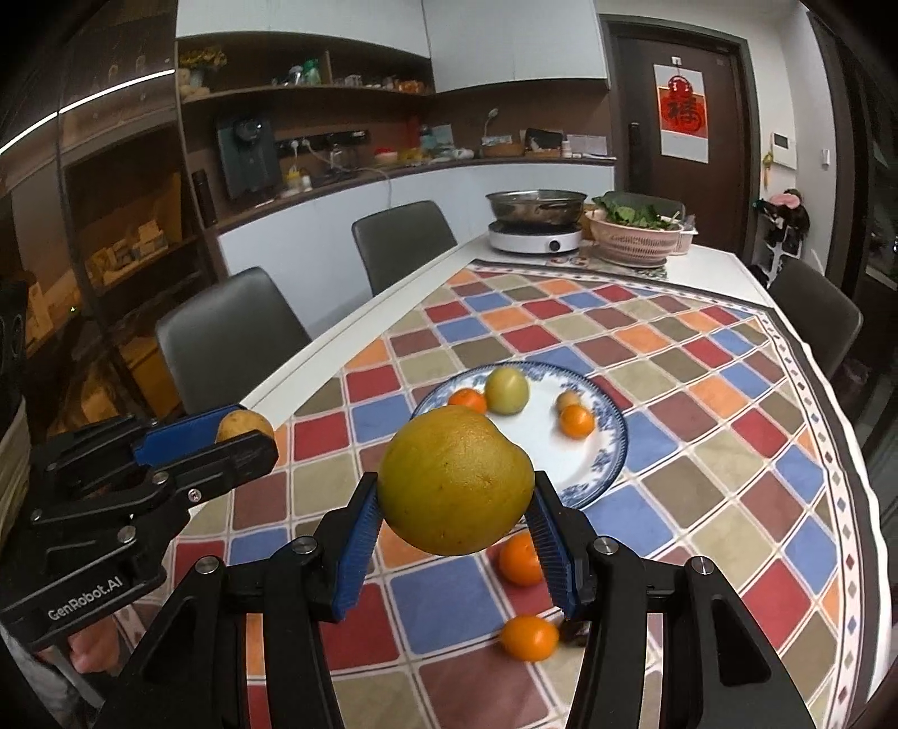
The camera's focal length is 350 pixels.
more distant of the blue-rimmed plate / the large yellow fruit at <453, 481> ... The blue-rimmed plate.
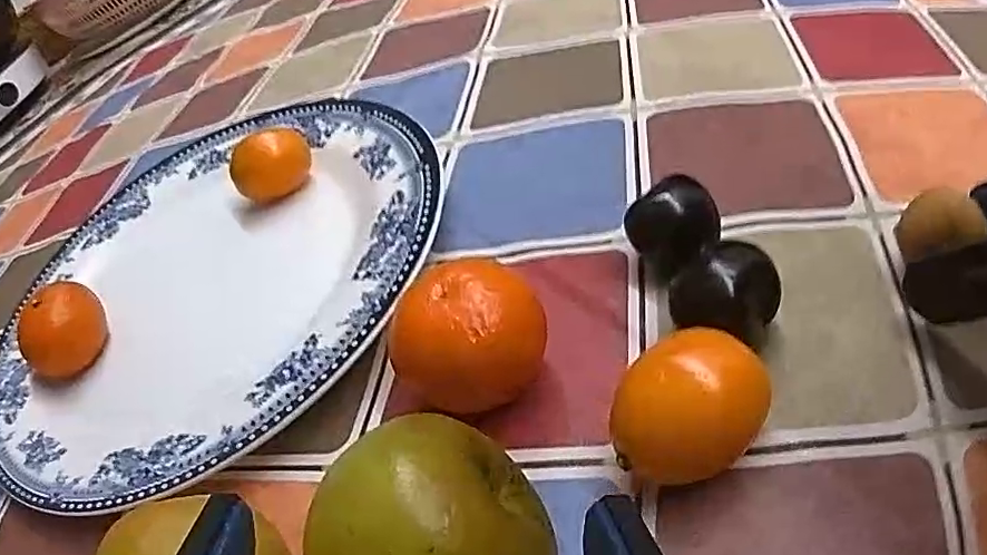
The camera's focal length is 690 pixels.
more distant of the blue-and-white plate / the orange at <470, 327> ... The blue-and-white plate.
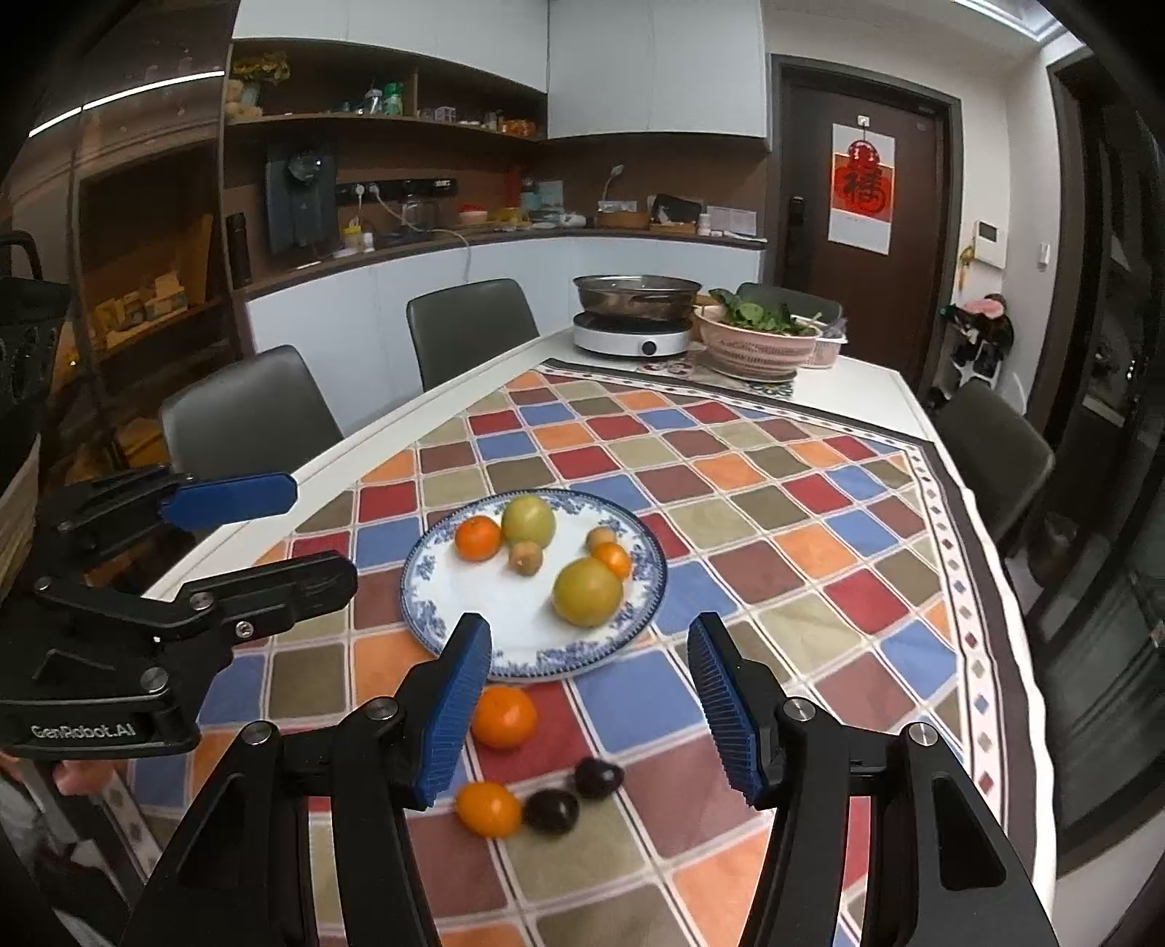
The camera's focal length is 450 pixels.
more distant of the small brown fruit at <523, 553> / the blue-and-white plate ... The small brown fruit.
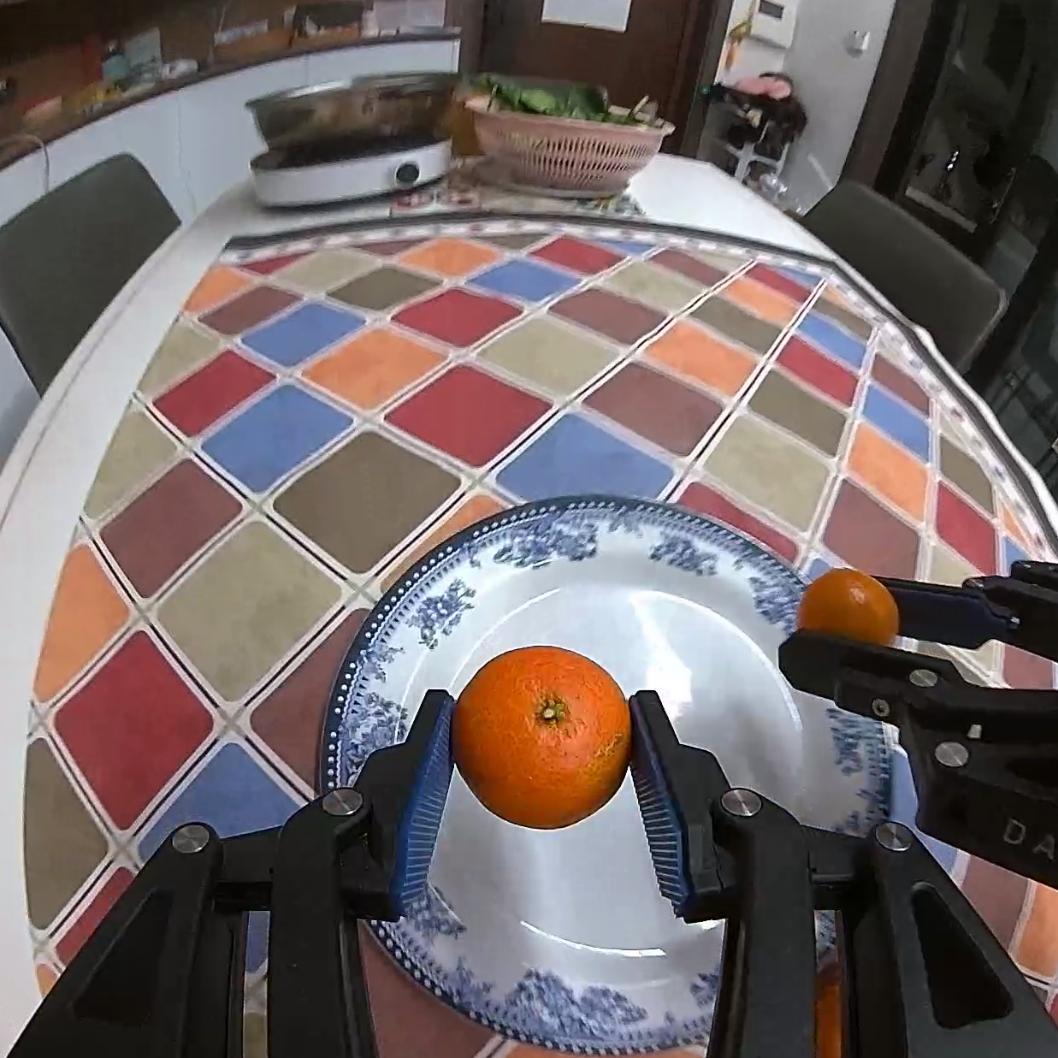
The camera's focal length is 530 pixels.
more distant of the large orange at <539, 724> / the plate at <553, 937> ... The plate.
